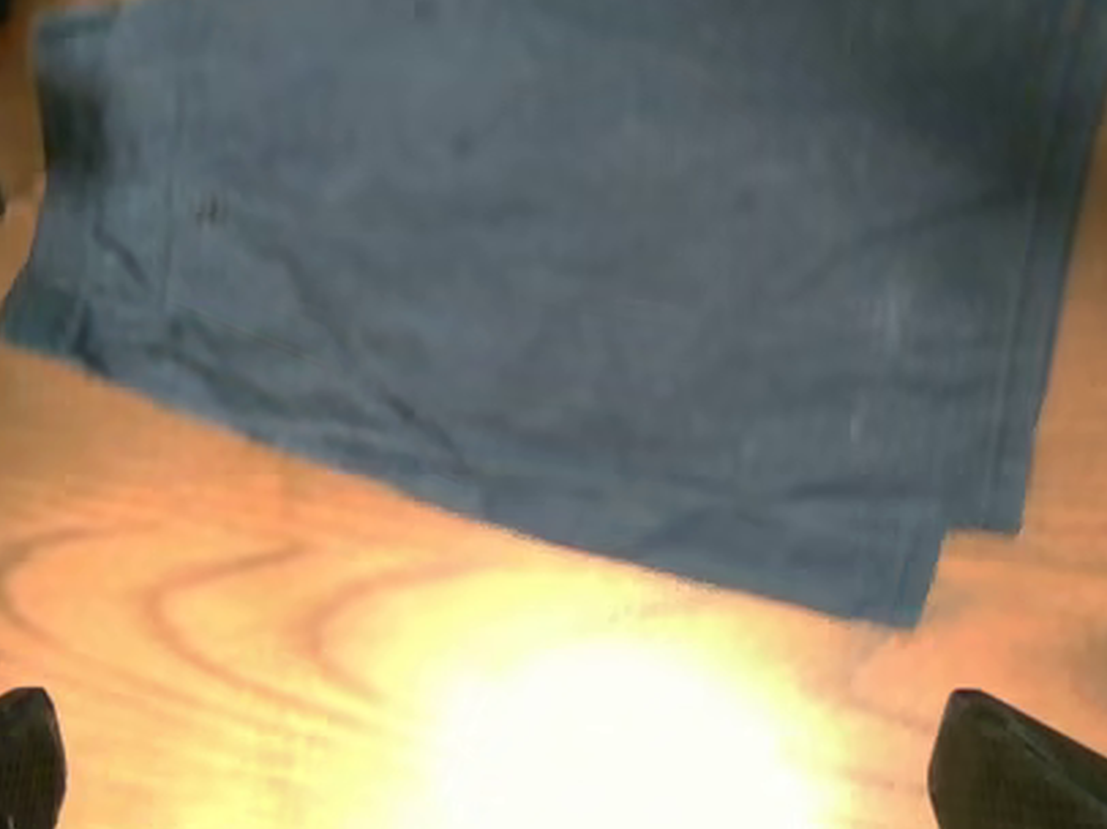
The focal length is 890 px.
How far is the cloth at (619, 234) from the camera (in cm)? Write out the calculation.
Real size ≈ 49.1 cm
Edges: (47, 157), (1058, 294)
Apparent size = sqrt((1058 - 47)^2 + (294 - 157)^2) = 1020 px
Depth = focal length * real size / apparent size = 890 * 49.1 / 1020 = 42.8 cm
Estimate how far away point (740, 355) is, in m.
0.366
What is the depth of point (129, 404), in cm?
47.8
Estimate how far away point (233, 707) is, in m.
0.435
